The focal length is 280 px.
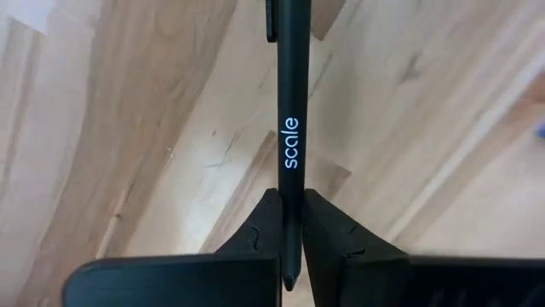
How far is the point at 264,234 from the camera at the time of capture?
69 millimetres

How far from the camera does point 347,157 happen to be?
0.124m

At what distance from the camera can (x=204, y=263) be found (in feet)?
0.115

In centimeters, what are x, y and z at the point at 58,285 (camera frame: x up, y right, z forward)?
(-6.7, -11.2, 14.1)

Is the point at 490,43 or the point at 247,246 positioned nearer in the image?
the point at 247,246

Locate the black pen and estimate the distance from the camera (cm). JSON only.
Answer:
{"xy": [288, 128], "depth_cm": 8.8}

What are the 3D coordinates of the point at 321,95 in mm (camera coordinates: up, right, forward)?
(24, 19, 112)

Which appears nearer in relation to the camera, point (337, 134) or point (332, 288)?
point (332, 288)

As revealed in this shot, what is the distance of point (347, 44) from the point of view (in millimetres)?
105

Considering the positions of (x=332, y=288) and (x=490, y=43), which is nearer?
(x=332, y=288)

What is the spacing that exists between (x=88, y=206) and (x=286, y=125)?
10.2 centimetres

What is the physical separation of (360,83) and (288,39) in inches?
1.79

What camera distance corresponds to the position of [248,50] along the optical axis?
0.103 meters

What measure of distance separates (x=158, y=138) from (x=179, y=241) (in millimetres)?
54

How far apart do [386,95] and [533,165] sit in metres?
0.088

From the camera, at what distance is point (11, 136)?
0.360 ft

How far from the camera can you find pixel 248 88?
4.29 inches

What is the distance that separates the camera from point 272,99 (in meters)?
0.111
